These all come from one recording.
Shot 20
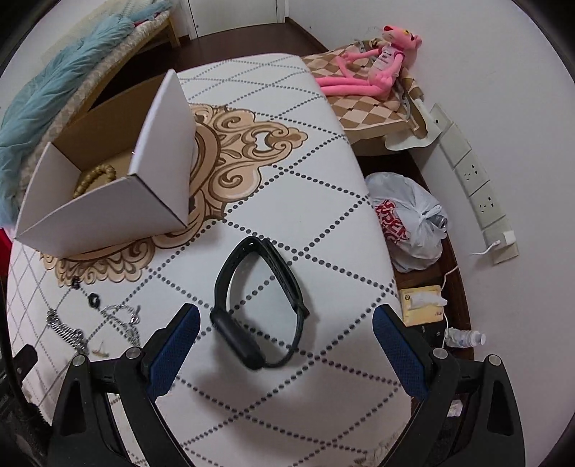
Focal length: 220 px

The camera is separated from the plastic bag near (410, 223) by 42 cm.
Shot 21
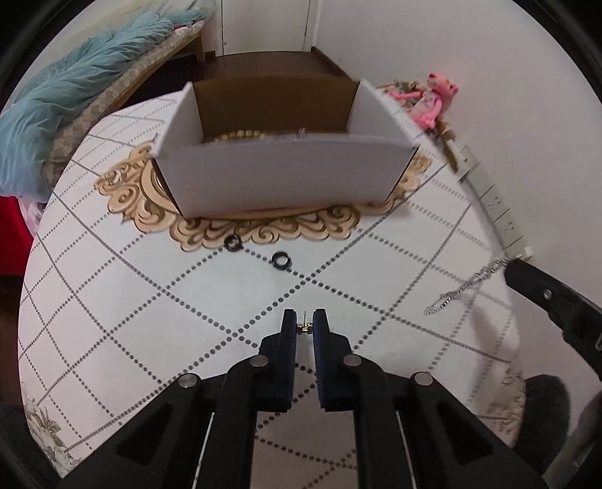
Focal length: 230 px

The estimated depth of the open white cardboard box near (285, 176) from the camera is 15 cm.
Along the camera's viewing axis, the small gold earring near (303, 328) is 14 cm out.
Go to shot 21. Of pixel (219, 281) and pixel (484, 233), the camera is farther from pixel (484, 233).
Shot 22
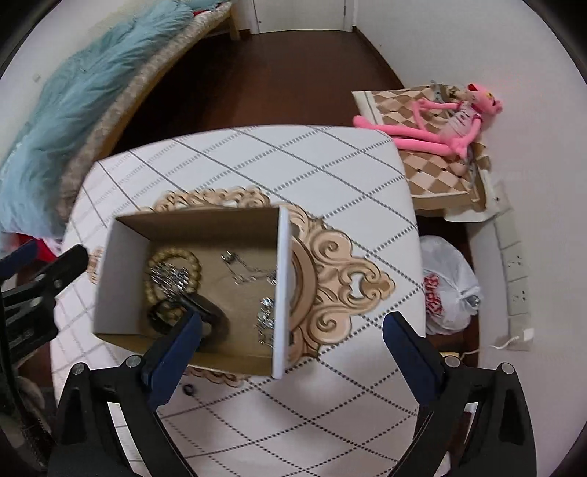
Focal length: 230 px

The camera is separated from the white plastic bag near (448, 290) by 43 cm.
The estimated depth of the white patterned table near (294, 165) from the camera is 25 cm.
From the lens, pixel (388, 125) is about 53 cm away.
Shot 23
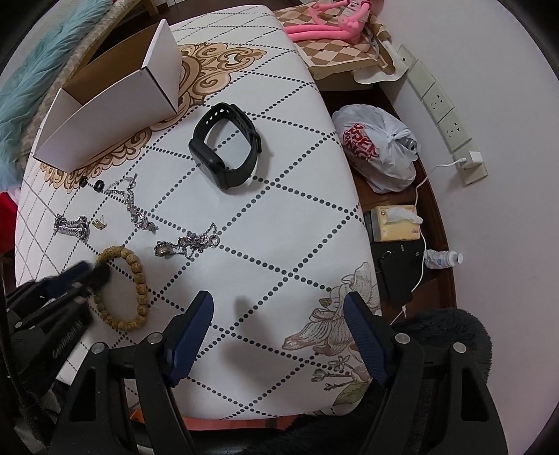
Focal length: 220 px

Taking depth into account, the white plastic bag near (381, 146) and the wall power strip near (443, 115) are 21 cm apart.
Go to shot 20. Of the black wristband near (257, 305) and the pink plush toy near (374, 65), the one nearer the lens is the black wristband.
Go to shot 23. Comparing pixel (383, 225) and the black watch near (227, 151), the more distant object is pixel (383, 225).
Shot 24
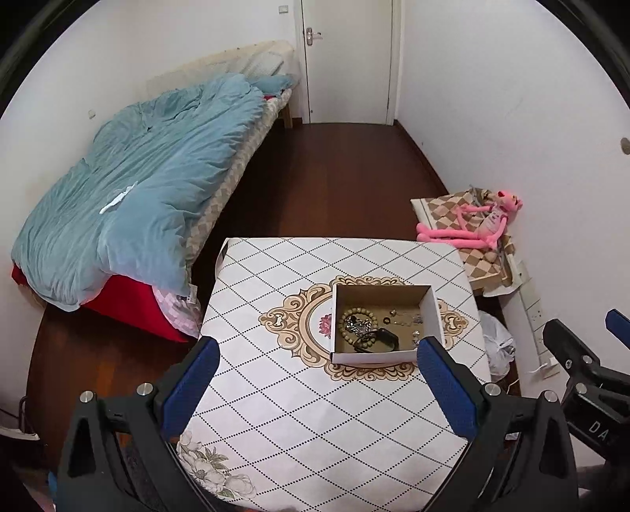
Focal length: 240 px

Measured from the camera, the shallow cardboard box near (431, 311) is 38 cm away.
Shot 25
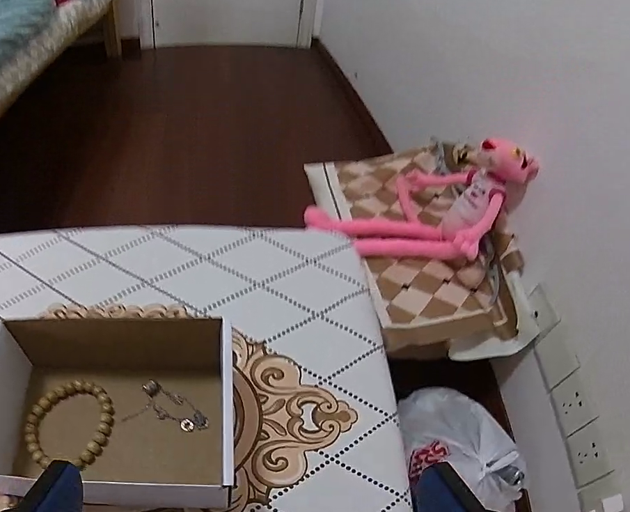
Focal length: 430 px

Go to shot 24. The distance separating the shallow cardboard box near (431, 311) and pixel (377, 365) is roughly 13 cm.
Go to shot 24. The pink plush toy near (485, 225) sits 76 cm from the camera.
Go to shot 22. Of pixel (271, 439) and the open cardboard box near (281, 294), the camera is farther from pixel (271, 439).
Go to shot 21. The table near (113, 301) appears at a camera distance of 13 cm.
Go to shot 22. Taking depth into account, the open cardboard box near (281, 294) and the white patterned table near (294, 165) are 17 cm apart.
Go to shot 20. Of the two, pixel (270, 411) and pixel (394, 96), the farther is pixel (394, 96).
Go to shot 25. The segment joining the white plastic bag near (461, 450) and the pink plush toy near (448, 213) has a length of 44 cm.
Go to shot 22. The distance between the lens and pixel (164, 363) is 7 cm.
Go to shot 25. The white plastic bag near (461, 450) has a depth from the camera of 60 cm.
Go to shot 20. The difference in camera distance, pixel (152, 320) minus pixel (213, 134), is -5 cm.
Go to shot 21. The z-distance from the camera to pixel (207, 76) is 120 cm.
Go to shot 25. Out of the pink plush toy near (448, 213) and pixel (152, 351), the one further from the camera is the pink plush toy near (448, 213).
